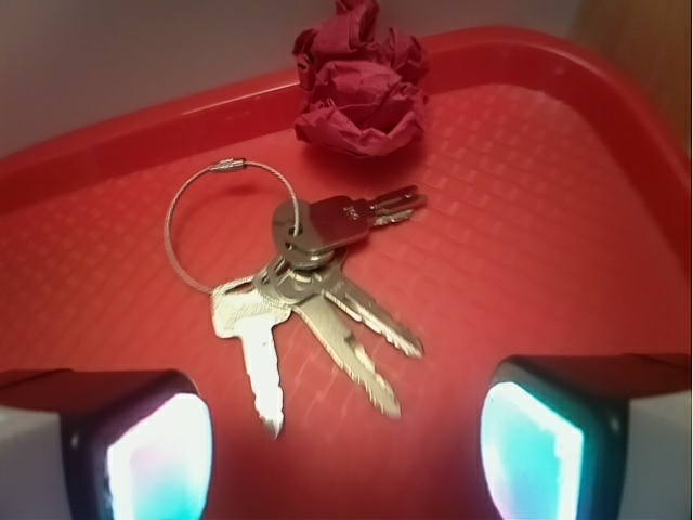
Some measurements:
Estimate how far from the lens the point at [413, 72] is. Use inches.
5.1 inches

distance camera the point at [148, 270]
Use inches.
5.2 inches

The point at [658, 255] — depth in inches?
4.4 inches

